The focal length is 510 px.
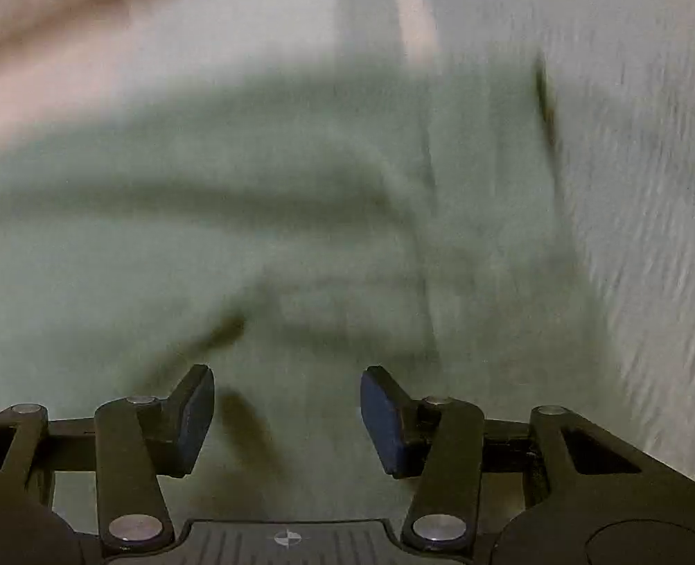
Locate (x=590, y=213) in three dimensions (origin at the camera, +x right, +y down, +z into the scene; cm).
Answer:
(9.3, -2.4, 17.9)

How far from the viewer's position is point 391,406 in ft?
0.328

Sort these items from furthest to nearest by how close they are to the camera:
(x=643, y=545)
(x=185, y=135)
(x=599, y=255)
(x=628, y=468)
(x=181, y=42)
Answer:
(x=181, y=42) > (x=185, y=135) > (x=599, y=255) > (x=628, y=468) > (x=643, y=545)

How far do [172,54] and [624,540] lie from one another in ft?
1.400

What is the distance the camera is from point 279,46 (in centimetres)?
33.7

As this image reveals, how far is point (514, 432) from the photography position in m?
0.088

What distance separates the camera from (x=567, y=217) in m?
0.180

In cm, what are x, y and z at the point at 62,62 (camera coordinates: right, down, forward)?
(-29.2, -23.0, 43.9)

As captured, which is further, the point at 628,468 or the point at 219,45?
the point at 219,45

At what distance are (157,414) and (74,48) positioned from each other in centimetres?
51.8

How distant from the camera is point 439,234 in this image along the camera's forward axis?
18.3cm

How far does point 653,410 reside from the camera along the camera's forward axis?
0.137m

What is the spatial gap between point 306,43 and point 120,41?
22.1 cm

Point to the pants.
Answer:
(150, 205)

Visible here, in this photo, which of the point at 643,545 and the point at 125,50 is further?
the point at 125,50

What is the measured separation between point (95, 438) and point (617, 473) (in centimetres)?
8.9

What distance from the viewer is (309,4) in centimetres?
35.8

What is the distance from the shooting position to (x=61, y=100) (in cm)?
39.3
